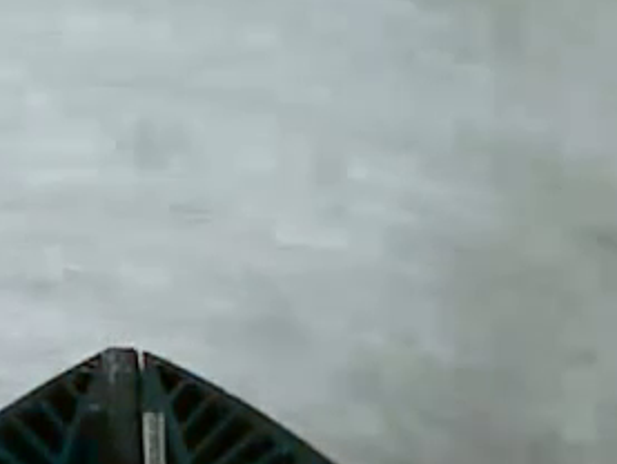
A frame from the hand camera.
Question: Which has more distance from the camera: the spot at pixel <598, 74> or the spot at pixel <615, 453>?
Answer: spot at pixel <615, 453>

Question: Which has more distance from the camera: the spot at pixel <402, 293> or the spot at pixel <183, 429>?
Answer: spot at pixel <402, 293>

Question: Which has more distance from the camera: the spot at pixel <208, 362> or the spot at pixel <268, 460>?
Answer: spot at pixel <208, 362>

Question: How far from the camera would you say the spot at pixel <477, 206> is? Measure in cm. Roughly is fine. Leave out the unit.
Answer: 22

